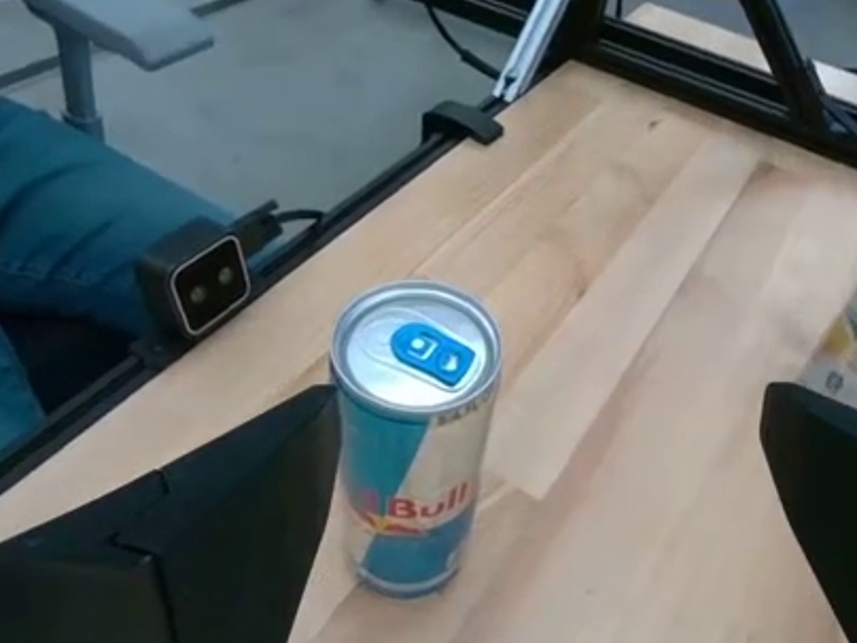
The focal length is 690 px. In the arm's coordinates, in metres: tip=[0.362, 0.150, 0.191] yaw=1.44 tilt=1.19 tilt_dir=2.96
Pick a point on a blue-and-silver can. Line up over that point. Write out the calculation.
Blue-and-silver can: at (410, 433)
Where the gripper would land: below the picture
Offset right in the picture ≈ -0.026 m
Offset up in the picture ≈ 0.052 m
Picture right, in the arm's axes = (cos(yaw), sin(yaw)) = (cos(1.44), sin(1.44)) = (0.130, 0.991)
Picture up, in the arm's axes = (-sin(yaw), cos(yaw)) = (-0.991, 0.130)
Move = offset right · picture right + offset up · picture up = -0.026 · (0.130, 0.991) + 0.052 · (-0.991, 0.130) = (-0.055, -0.019) m
Goal = tip + move = (0.362, 0.150) + (-0.055, -0.019) = (0.307, 0.131) m
Distance to move = √((-0.055)² + (-0.019)²) = 0.058 m
Already lined up (within 0.02 m)? 0.058 ≥ 0.02, so no
